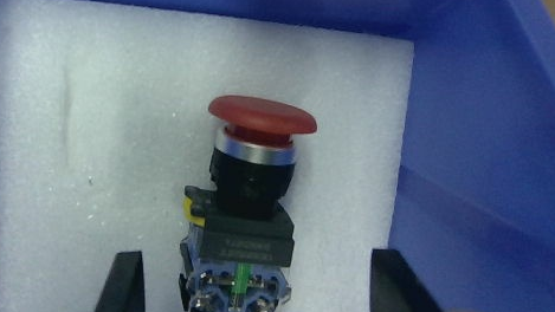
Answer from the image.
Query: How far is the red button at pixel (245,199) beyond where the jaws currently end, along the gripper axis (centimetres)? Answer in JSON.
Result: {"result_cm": 3.3}
